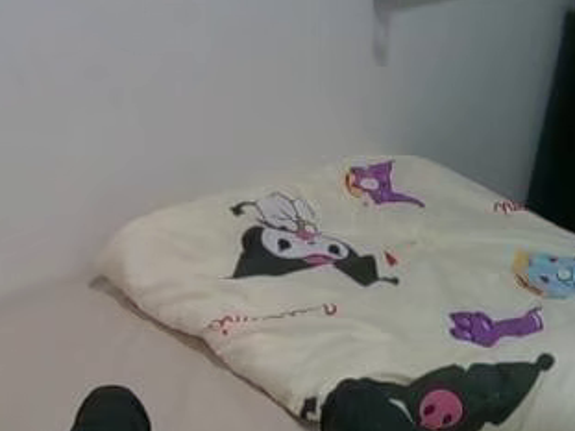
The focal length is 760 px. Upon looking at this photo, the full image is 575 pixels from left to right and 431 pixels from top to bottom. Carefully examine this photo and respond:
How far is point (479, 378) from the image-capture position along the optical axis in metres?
0.74

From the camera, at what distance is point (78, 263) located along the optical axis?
100.1 cm

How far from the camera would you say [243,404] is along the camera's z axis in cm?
80.7

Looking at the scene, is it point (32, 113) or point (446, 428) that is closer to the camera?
point (446, 428)

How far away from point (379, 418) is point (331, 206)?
3.461ft

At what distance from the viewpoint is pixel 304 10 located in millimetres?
1140

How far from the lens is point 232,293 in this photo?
0.91 meters

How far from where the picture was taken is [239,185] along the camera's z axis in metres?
1.15

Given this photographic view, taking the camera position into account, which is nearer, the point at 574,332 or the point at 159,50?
the point at 574,332

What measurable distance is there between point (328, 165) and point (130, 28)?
42.5cm

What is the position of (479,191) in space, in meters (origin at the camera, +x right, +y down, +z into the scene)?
(0.301, -0.034, 1.271)

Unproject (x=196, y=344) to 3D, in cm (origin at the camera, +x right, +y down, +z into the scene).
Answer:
(-10.7, 15.5, 89.0)

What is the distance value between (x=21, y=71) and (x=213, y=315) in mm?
359

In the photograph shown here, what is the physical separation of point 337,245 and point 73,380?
415mm

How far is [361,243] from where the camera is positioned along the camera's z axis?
1.07 meters

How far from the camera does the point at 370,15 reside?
124.2 centimetres

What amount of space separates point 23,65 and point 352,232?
1.638ft

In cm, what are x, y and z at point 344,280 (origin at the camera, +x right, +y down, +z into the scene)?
(7.0, 8.2, 96.0)

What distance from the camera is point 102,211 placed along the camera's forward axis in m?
1.00

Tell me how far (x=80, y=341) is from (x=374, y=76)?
0.68m
